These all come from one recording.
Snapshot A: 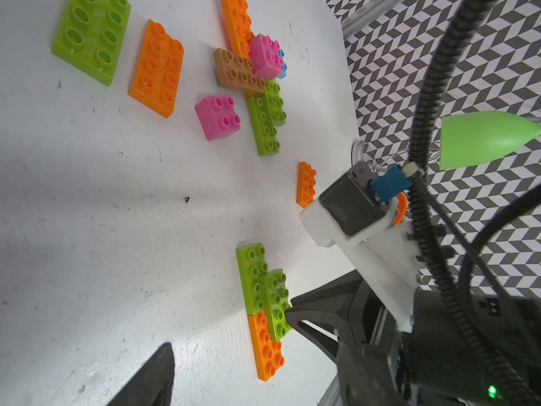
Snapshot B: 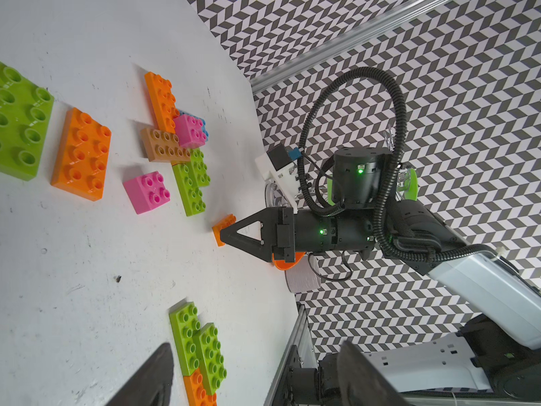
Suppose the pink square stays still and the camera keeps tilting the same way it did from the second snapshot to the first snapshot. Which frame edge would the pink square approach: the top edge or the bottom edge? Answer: The top edge.
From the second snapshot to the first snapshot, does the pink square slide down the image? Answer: No.
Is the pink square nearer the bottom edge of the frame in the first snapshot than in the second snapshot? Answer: No.
